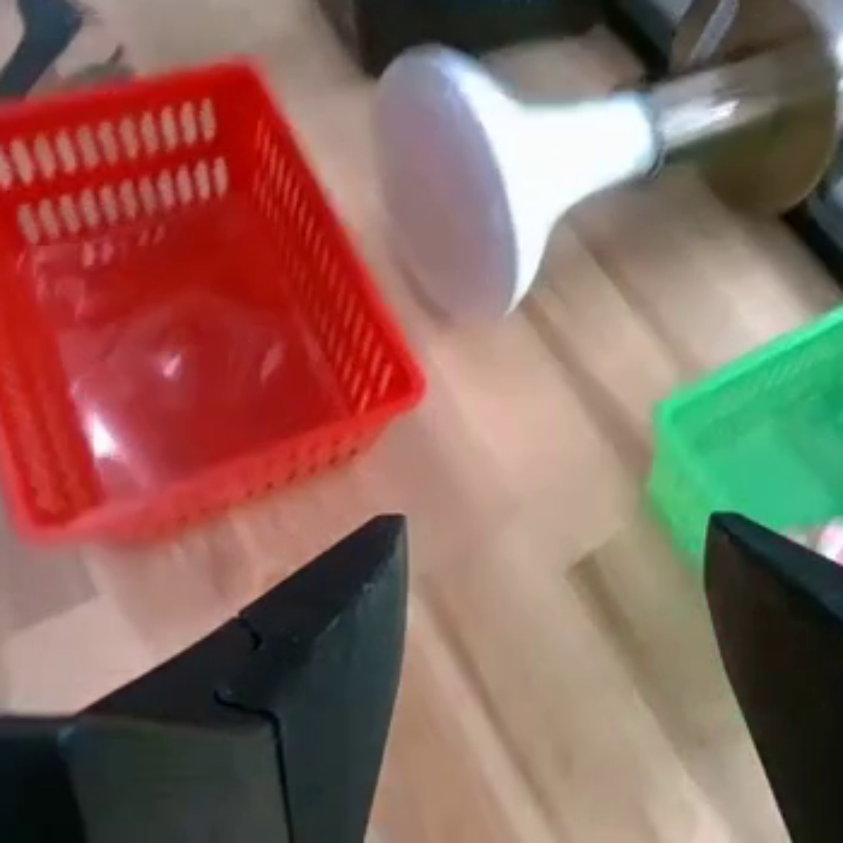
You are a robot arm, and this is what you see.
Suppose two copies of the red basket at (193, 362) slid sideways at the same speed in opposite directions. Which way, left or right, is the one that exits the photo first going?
Left.
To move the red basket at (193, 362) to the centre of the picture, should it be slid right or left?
Right.
